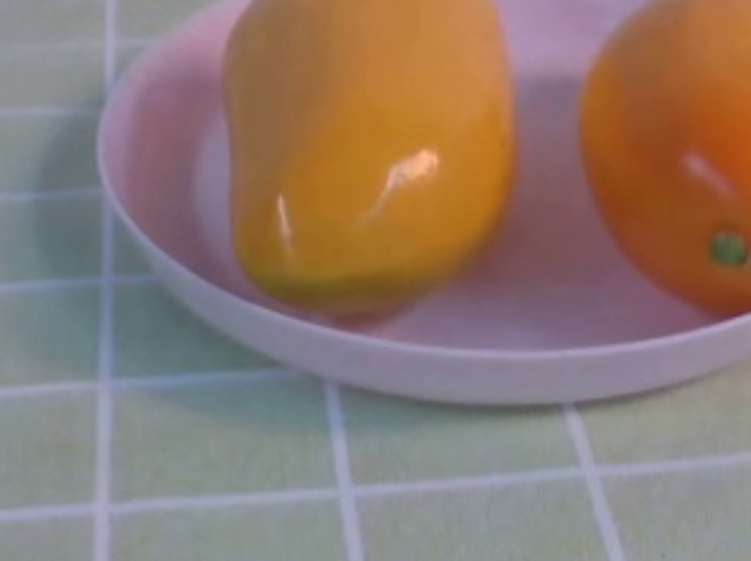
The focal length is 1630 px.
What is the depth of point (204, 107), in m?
0.410
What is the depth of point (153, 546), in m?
0.316
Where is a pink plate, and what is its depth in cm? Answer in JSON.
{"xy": [549, 321], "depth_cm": 36.0}
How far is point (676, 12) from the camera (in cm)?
34.6
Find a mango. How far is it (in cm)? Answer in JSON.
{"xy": [361, 63], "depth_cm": 34.1}
